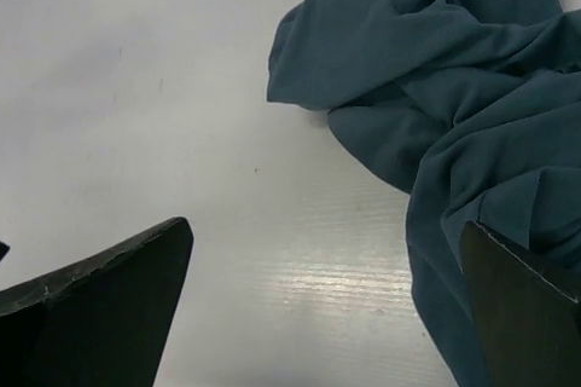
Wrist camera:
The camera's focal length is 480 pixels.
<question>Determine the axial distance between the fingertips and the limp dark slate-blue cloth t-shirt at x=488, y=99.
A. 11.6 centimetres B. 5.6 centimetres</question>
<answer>A</answer>
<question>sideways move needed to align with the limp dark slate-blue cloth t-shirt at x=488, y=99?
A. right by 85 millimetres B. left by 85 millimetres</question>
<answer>A</answer>
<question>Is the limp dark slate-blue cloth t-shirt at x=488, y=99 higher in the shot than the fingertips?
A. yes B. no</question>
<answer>A</answer>
